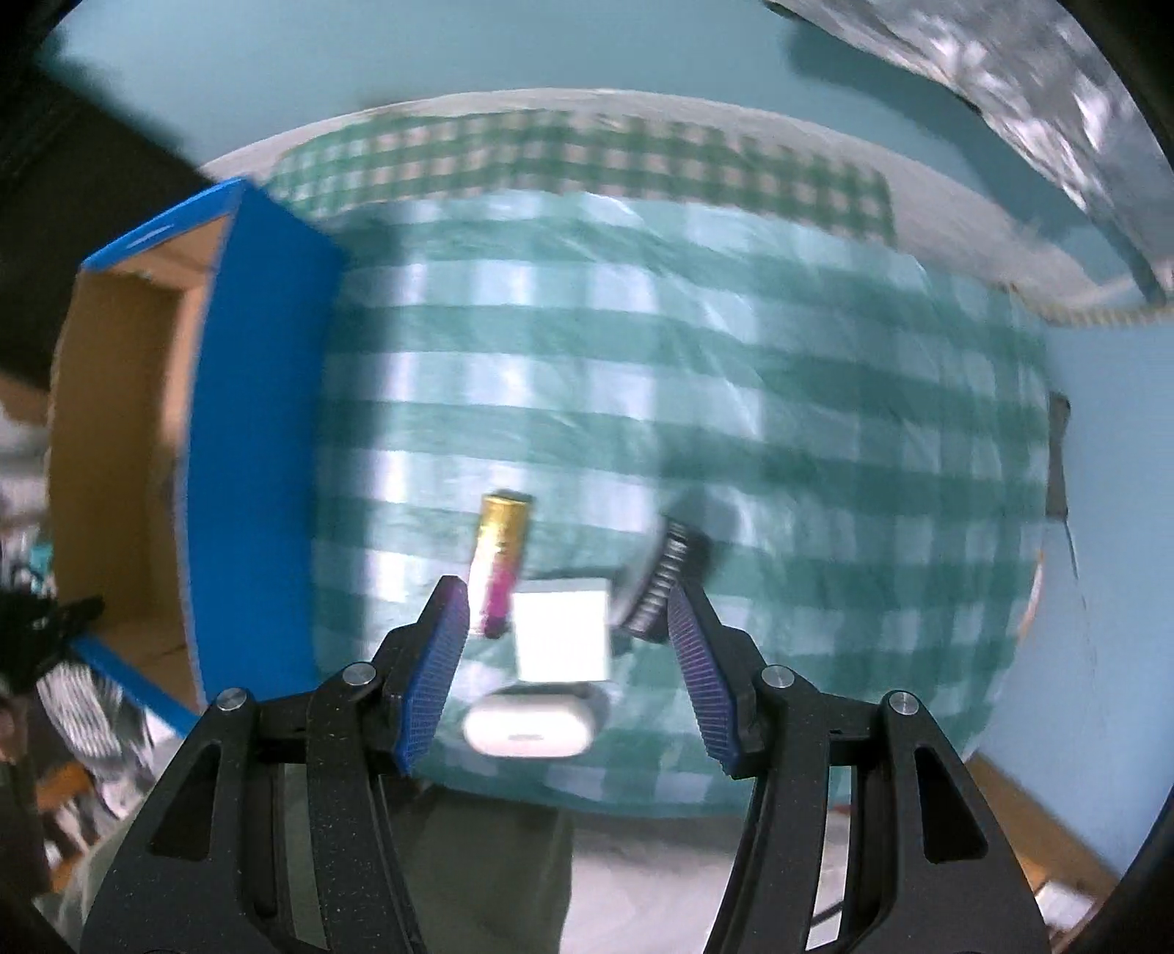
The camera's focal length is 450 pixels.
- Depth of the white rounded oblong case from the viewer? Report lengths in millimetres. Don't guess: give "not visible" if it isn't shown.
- Close to 221 mm.
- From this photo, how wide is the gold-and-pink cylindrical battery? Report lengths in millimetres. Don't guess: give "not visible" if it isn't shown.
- 27 mm, roughly.
